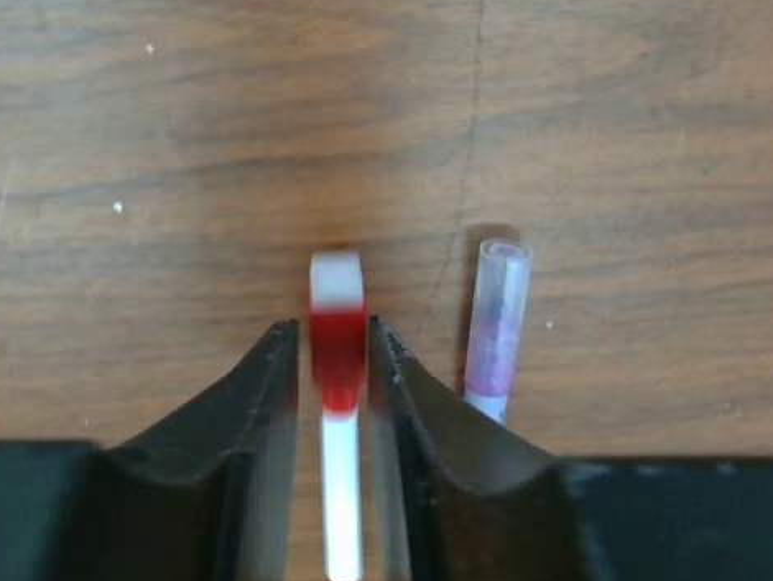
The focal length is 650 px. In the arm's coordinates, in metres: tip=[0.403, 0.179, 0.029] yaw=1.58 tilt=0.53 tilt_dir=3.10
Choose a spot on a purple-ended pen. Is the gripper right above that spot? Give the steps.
Purple-ended pen: at (499, 320)
Where the gripper would land: (329, 333)
Error right in the picture ≈ 0.042 m
Error up in the picture ≈ -0.001 m
Picture right, in the arm's axes = (cos(yaw), sin(yaw)) = (cos(1.58), sin(1.58)) = (-0.009, 1.000)
Picture up, in the arm's axes = (-sin(yaw), cos(yaw)) = (-1.000, -0.009)
Move = error right × picture right + error up × picture up = 0.042 × (-0.009, 1.000) + (-0.001) × (-1.000, -0.009) = (0.001, 0.042) m
New position = tip + move = (0.403, 0.179) + (0.001, 0.042) = (0.404, 0.221) m
Length of the move = √(0.001² + 0.042²) = 0.042 m
Lined up (within 0.02 m)? 0.042 ≥ 0.02, so no
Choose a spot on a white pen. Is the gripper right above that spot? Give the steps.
White pen: at (339, 494)
Where the gripper would land: (329, 333)
Error right in the picture ≈ 0.003 m
Error up in the picture ≈ -0.051 m
Picture right, in the arm's axes = (cos(yaw), sin(yaw)) = (cos(1.58), sin(1.58)) = (-0.009, 1.000)
Picture up, in the arm's axes = (-sin(yaw), cos(yaw)) = (-1.000, -0.009)
Move = error right × picture right + error up × picture up = 0.003 × (-0.009, 1.000) + (-0.051) × (-1.000, -0.009) = (0.051, 0.003) m
New position = tip + move = (0.403, 0.179) + (0.051, 0.003) = (0.454, 0.182) m
Length of the move = √(0.051² + 0.003²) = 0.051 m
Lined up (within 0.02 m)? 0.051 ≥ 0.02, so no
